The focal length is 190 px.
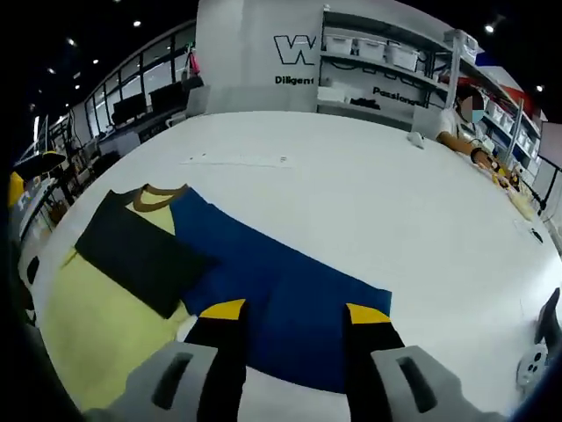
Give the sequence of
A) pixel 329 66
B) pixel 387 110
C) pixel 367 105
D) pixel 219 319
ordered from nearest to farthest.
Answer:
pixel 219 319, pixel 367 105, pixel 329 66, pixel 387 110

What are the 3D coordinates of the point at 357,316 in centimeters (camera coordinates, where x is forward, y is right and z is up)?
(8.6, 3.6, -5.2)

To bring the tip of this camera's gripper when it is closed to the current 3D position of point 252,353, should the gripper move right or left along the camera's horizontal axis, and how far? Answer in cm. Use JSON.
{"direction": "left", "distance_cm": 4.3}

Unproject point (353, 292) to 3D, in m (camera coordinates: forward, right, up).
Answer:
(0.165, 0.061, -0.071)

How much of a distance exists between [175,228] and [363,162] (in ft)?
1.270

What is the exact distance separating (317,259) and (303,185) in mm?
146

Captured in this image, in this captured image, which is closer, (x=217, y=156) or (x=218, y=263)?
(x=218, y=263)

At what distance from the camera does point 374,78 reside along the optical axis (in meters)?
1.699

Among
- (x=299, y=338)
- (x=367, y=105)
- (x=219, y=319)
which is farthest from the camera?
(x=367, y=105)

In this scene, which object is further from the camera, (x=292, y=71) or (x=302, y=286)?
(x=292, y=71)

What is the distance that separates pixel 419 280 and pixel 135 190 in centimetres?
51.8

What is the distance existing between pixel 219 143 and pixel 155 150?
263mm

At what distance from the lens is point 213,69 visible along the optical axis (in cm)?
168.0

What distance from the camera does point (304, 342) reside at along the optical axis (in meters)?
0.130

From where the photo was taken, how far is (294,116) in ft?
2.304

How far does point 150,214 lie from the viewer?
0.236 m

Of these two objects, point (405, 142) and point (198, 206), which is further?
point (405, 142)

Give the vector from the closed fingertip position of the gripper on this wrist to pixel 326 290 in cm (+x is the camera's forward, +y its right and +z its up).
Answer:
(3.9, 2.2, -1.2)

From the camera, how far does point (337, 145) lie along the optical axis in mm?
447

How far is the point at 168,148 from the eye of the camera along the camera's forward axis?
476 millimetres

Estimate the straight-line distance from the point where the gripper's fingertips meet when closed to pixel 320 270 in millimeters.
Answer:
60

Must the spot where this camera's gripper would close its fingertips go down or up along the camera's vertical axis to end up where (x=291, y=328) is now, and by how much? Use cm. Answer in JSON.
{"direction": "down", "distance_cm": 3.7}

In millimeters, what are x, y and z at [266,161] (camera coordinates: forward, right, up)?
(362, -51, 120)

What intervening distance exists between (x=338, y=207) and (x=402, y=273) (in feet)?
0.424

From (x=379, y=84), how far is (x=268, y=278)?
2.677 metres

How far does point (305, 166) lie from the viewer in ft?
1.146

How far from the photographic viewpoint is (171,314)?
0.439 ft
